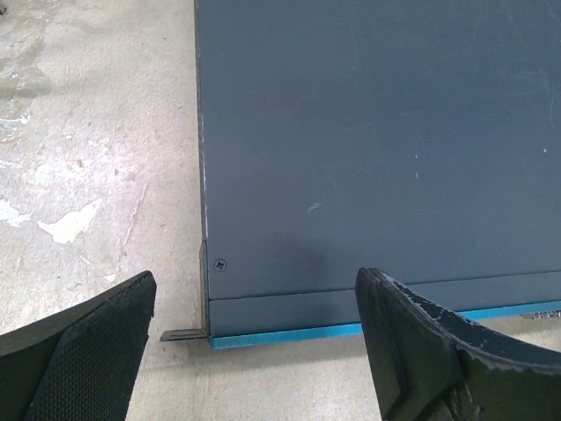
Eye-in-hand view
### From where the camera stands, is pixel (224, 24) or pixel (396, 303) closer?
pixel (396, 303)

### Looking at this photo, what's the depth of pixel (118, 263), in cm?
19.4 cm

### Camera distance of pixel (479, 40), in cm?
23.5 cm

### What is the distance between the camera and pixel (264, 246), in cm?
17.0 cm

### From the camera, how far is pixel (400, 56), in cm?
21.7 cm

